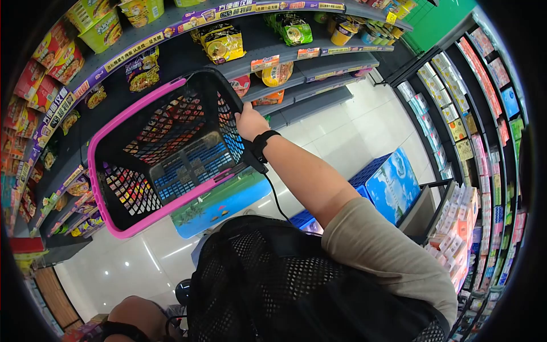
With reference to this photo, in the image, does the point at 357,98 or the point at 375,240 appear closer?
the point at 375,240

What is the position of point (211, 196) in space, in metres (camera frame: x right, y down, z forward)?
(-0.291, 0.150, 0.893)

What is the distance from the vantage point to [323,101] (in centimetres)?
156.1

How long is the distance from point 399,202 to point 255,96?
1407 mm

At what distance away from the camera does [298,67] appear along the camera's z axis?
895 millimetres

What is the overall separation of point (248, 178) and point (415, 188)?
1.574m

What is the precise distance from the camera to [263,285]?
0.204 metres

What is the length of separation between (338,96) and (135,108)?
176.5 centimetres

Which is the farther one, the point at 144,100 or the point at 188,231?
the point at 188,231

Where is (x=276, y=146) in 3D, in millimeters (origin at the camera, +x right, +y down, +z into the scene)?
(21, -46, 368)

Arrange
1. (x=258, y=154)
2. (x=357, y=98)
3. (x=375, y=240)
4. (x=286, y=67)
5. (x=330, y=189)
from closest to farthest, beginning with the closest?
1. (x=375, y=240)
2. (x=330, y=189)
3. (x=258, y=154)
4. (x=286, y=67)
5. (x=357, y=98)

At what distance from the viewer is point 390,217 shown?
1122mm

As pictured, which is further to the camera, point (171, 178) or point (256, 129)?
point (171, 178)

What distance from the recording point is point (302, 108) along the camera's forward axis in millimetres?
1478

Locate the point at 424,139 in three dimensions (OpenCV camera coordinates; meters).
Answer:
(2.466, -0.451, 1.862)

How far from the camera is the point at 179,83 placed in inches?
18.41

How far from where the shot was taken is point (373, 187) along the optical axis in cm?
113.6

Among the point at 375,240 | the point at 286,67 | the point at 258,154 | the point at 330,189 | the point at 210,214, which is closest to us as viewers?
the point at 375,240

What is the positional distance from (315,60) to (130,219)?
4.169 feet

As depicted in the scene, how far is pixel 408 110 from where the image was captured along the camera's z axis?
191.9 centimetres

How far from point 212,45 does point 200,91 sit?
182mm

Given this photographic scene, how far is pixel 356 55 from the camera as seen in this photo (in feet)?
3.305

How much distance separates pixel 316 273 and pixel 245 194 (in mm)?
750
